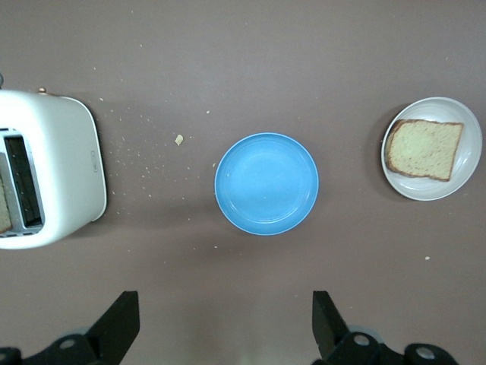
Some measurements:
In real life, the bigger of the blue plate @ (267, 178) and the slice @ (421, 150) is the blue plate.
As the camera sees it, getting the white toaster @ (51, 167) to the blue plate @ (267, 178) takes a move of 31.3 cm right, 1.0 cm down and 17.3 cm forward.
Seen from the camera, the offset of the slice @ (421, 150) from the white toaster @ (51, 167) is 60.9 cm right, 4.4 cm up and 16.0 cm forward.
